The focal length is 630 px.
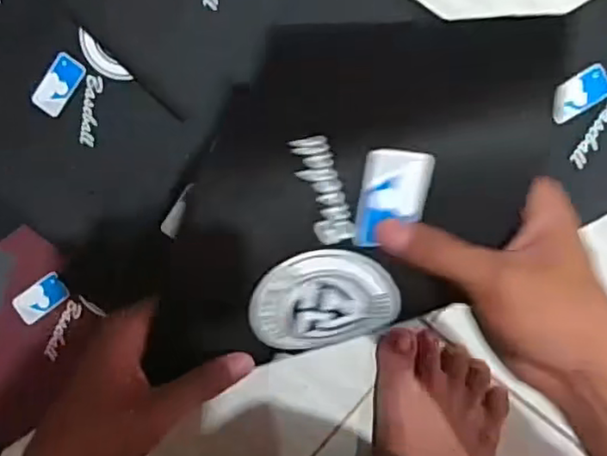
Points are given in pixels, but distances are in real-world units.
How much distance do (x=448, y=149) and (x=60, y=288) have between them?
360mm

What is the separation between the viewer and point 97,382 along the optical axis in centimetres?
35.3

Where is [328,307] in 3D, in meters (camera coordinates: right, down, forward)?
(0.011, 0.045, 0.364)

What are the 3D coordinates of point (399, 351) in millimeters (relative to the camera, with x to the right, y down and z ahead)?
(79, 108, 571)

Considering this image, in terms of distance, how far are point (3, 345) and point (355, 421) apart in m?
0.333

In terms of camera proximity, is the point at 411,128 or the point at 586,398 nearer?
the point at 586,398

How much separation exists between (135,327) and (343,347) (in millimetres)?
258

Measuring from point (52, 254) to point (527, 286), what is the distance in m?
0.398

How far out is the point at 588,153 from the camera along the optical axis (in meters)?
0.585

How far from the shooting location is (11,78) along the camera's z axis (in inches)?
20.62

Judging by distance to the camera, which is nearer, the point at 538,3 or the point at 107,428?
the point at 107,428

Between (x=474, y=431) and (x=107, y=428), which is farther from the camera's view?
(x=474, y=431)

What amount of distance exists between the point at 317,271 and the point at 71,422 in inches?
6.52

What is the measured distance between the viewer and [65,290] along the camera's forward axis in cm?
55.3

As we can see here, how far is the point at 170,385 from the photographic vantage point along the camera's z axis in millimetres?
370

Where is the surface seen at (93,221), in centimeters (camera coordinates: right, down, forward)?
(-19.1, -0.6, 54.8)

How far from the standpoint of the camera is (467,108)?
0.565 metres

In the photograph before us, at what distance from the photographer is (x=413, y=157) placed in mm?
341

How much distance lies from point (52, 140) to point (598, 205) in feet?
1.544

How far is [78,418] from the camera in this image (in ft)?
1.137

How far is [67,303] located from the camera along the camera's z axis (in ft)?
1.818
